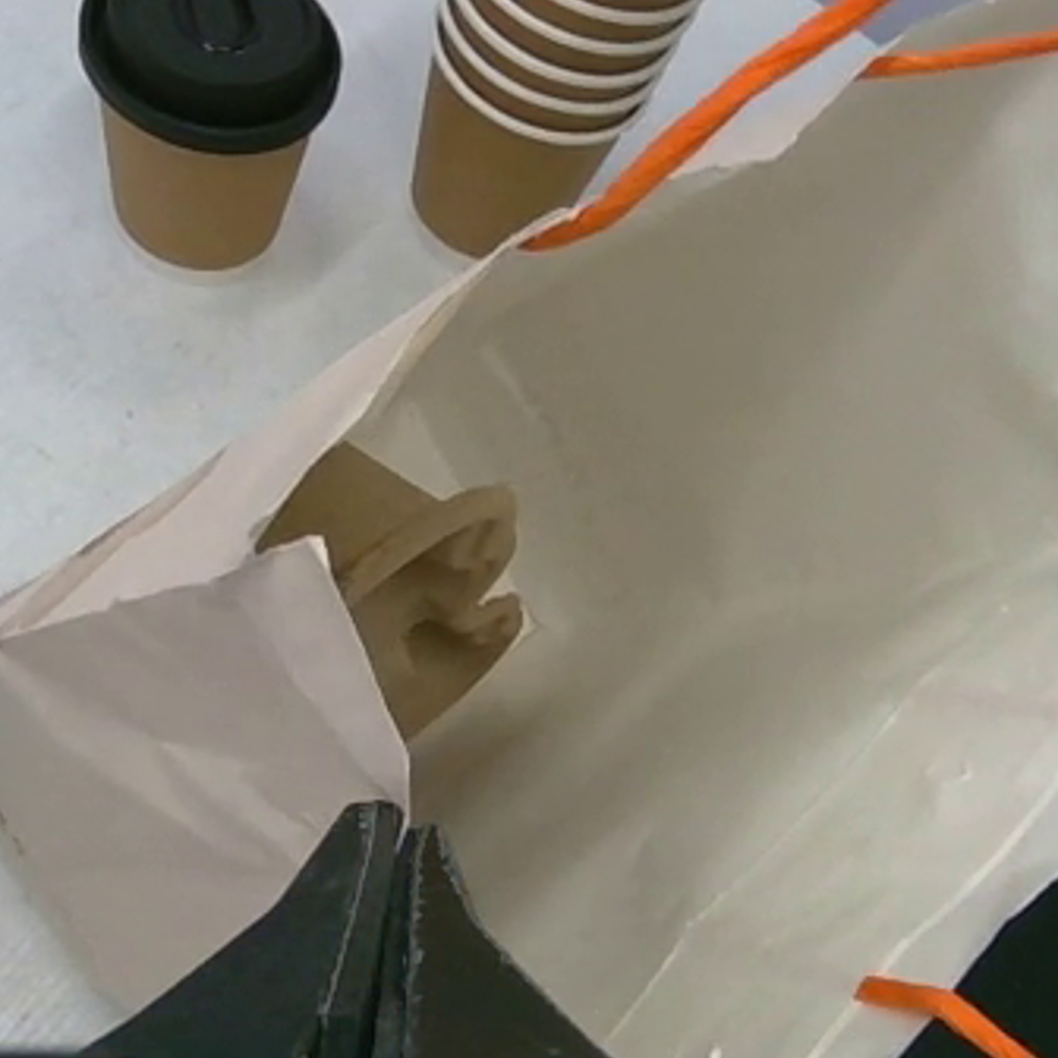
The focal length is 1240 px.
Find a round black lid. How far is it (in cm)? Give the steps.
Pixel: (209, 42)
Edges: (80, 42), (335, 42)
Apparent size = 335 − 80 = 255 px
Physical size ≈ 8.6 cm
Depth = focal length × physical size ÷ apparent size = 1240 × 8.6 ÷ 255 = 41.8 cm
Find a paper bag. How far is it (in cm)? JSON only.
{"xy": [895, 442], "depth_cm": 28.7}
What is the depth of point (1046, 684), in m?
0.25
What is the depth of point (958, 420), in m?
0.28
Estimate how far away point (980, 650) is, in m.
0.27
